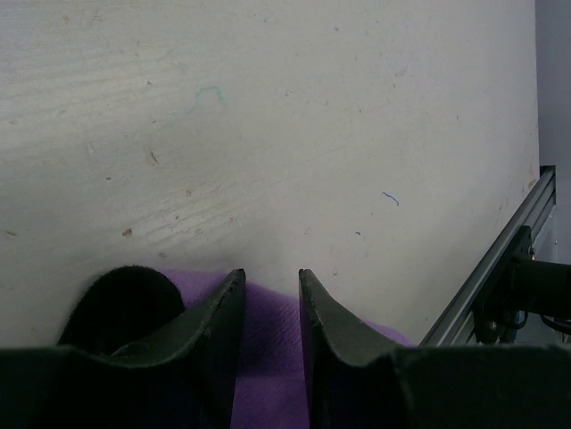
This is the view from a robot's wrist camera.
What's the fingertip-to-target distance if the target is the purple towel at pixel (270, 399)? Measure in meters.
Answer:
Around 0.064 meters to the purple towel at pixel (270, 399).
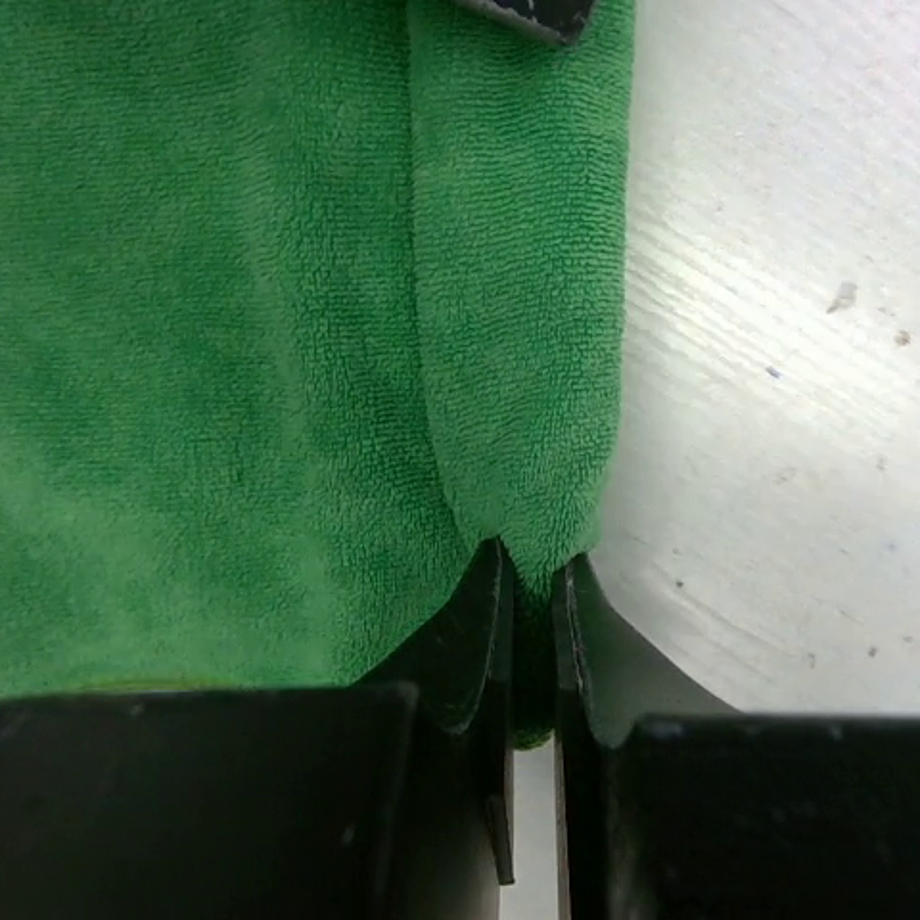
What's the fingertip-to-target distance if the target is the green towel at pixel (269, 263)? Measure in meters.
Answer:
Around 0.076 meters to the green towel at pixel (269, 263).
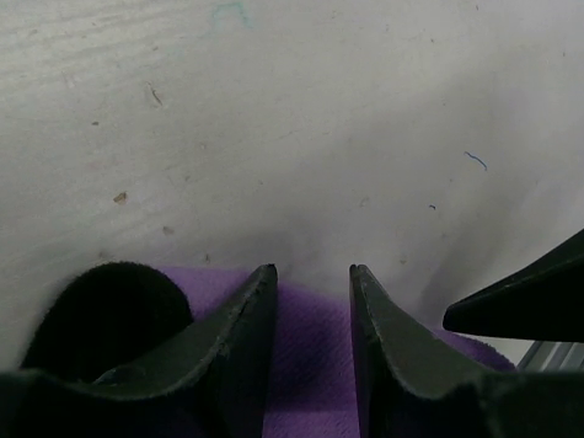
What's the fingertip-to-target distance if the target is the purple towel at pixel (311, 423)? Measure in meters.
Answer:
Around 0.055 meters to the purple towel at pixel (311, 423).
